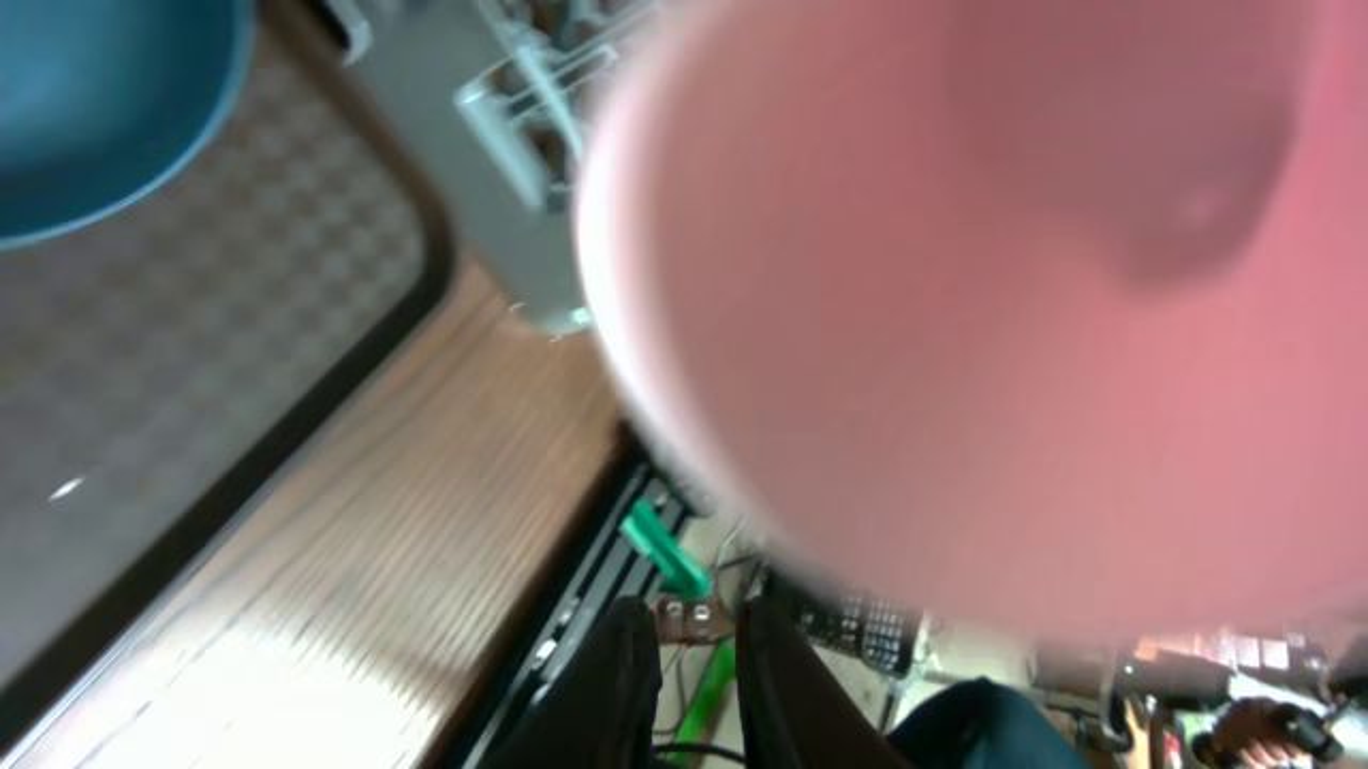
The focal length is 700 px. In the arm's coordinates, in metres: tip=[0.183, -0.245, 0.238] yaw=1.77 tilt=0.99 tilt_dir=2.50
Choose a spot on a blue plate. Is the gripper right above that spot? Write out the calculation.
Blue plate: pixel (120, 67)
Going straight down, the gripper lands at: (191, 531)
Error right in the image: about -0.038 m
Error up in the image: about 0.163 m
Image right, in the arm's axes = (cos(yaw), sin(yaw)) = (cos(1.77), sin(1.77)) = (-0.198, 0.980)
Image up, in the arm's axes = (-sin(yaw), cos(yaw)) = (-0.980, -0.198)
Move = error right * image right + error up * image up = -0.038 * (-0.198, 0.980) + 0.163 * (-0.980, -0.198) = (-0.152, -0.070) m
Goal = tip + move = (0.183, -0.245) + (-0.152, -0.070) = (0.031, -0.315) m
Distance to move = sqrt((-0.152)^2 + (-0.070)^2) = 0.167 m
Lined up (within 0.02 m)? 0.167 >= 0.02, so no
